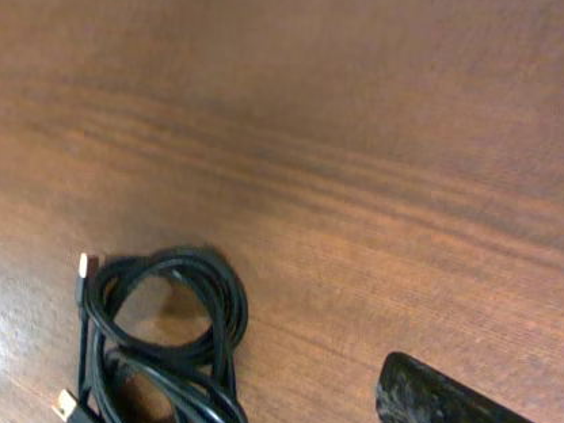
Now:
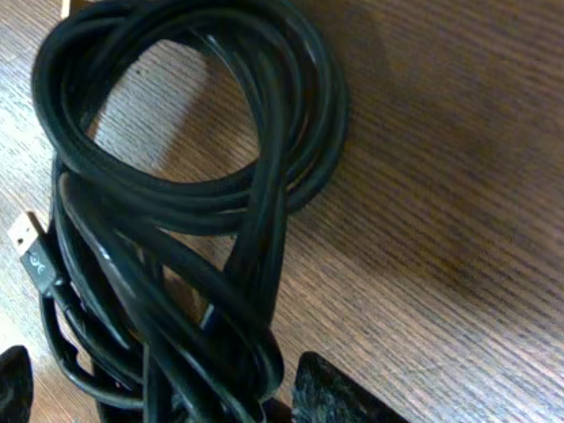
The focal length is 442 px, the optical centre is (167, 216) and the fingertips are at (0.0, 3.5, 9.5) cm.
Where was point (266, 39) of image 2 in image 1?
[203, 272]
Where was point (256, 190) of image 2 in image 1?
[217, 341]
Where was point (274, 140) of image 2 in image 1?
[218, 316]
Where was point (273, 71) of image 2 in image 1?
[209, 285]
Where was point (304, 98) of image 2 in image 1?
[224, 296]
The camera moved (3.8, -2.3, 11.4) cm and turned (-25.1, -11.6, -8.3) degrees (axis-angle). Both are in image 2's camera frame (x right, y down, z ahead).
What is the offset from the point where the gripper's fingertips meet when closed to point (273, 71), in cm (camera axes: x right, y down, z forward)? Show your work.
In image 1: (209, 285)
Lens distortion: too large to triangulate
Depth by eye ≈ 11.3 cm
Right of the camera = (x - centre x) · depth / focal length = (273 - 167) · 11.3 / 442 = 2.7 cm
Down from the camera = (y - centre y) · depth / focal length = (71 - 216) · 11.3 / 442 = -3.7 cm
From the fingertips = (right, down, depth) - fingertips = (2.7, -3.7, 11.3) - (0.0, 3.5, 9.5) = (2.7, -7.2, 1.8) cm
Is that point where the fingertips would close? no
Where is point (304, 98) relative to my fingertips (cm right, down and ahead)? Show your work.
In image 1: (224, 296)
Lens distortion: too large to triangulate
Depth by eye ≈ 11.7 cm
Right of the camera = (x - centre x) · depth / focal length = (304 - 167) · 11.7 / 442 = 3.6 cm
Down from the camera = (y - centre y) · depth / focal length = (98 - 216) · 11.7 / 442 = -3.1 cm
From the fingertips = (right, down, depth) - fingertips = (3.6, -3.1, 11.7) - (0.0, 3.5, 9.5) = (3.6, -6.6, 2.2) cm
Is that point where the fingertips would close? no
